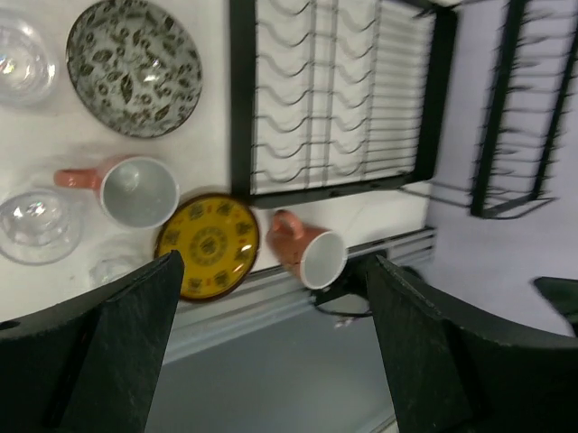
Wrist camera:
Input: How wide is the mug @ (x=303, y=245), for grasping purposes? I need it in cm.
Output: Looks like 6.9 centimeters.
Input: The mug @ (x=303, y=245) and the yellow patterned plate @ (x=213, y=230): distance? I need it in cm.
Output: It comes to 12.2 centimeters.
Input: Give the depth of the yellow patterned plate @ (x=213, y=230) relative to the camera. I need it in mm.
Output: Approximately 469 millimeters.
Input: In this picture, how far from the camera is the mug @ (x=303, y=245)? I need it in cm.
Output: It's about 45.0 centimeters away.
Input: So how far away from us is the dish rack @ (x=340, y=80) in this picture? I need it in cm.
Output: Its depth is about 51.2 centimeters.
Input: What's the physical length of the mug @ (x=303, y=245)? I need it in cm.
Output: It measures roughly 11.7 centimeters.
